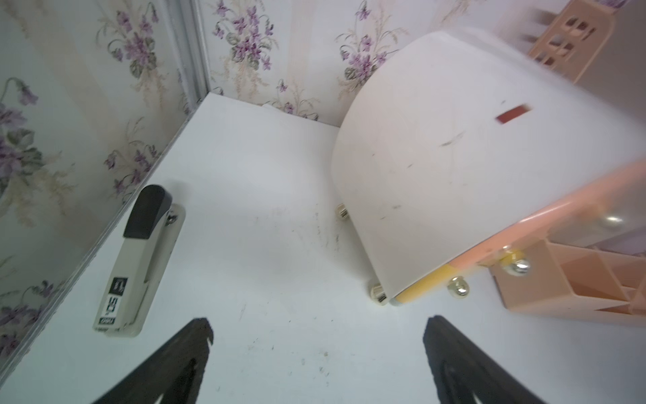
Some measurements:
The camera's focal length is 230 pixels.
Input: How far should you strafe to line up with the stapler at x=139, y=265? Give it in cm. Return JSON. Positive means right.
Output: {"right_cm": -18.8}
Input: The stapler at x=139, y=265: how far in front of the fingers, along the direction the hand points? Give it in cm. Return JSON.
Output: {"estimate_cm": 12.0}
